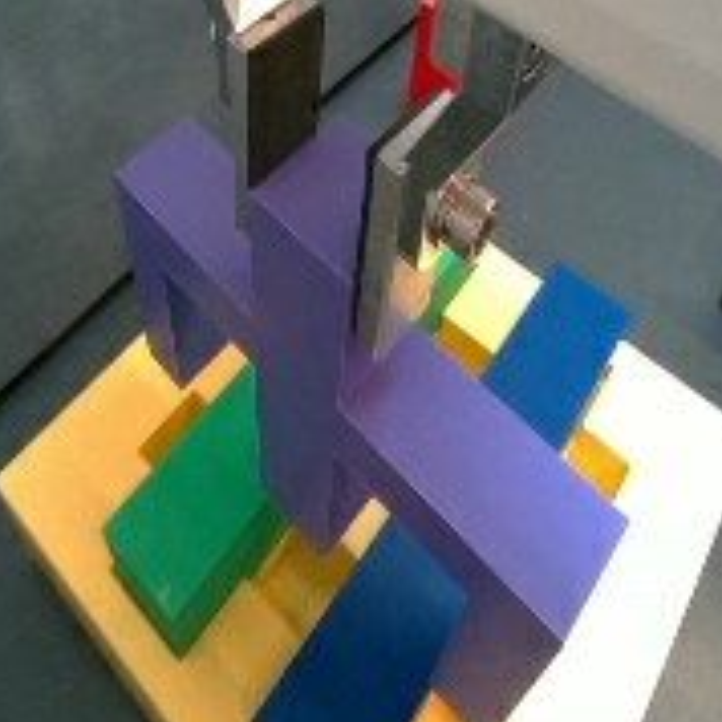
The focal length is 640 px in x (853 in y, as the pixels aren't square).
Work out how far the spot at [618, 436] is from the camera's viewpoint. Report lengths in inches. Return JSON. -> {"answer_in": 11.2}
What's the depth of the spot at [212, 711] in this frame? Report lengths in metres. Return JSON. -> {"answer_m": 0.211}
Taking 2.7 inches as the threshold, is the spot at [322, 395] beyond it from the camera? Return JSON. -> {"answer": true}
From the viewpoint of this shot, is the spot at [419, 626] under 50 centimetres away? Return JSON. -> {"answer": true}
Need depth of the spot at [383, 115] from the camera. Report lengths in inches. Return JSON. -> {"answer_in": 18.6}
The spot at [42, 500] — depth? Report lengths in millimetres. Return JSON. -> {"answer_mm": 240}
